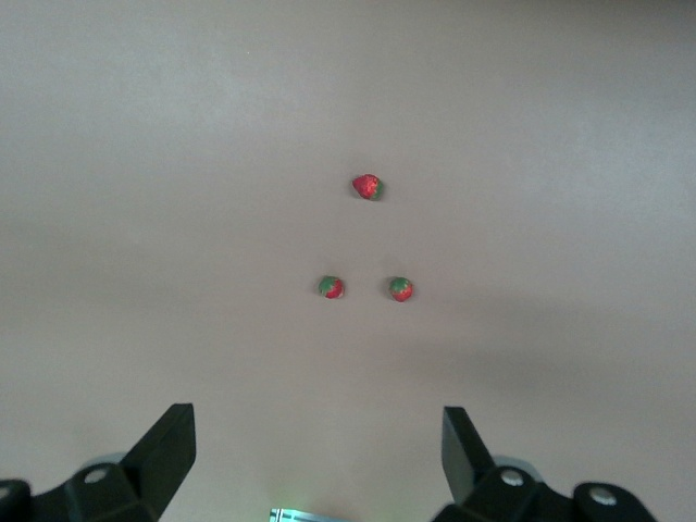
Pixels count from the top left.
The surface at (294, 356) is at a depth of 63.0 cm.
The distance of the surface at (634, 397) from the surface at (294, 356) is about 51.3 cm.
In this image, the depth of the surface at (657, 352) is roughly 60.7 cm.
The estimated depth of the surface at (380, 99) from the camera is 54.5 cm.
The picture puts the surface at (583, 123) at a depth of 54.2 cm.
